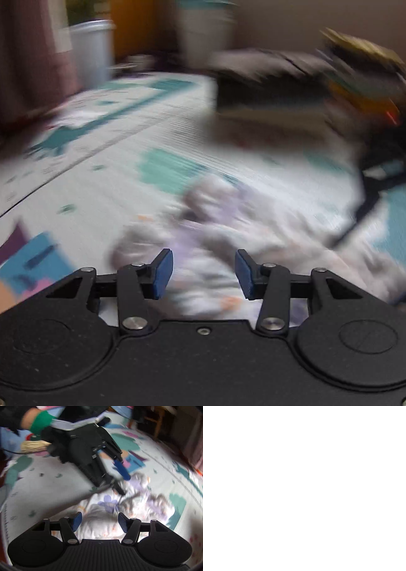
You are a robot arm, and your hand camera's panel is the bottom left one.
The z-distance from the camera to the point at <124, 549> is 0.049 metres.
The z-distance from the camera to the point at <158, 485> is 0.339 metres.
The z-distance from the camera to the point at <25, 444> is 0.361 metres.
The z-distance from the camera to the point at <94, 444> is 0.148 metres.
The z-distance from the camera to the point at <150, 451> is 0.562 metres.
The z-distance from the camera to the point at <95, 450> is 0.149 metres.
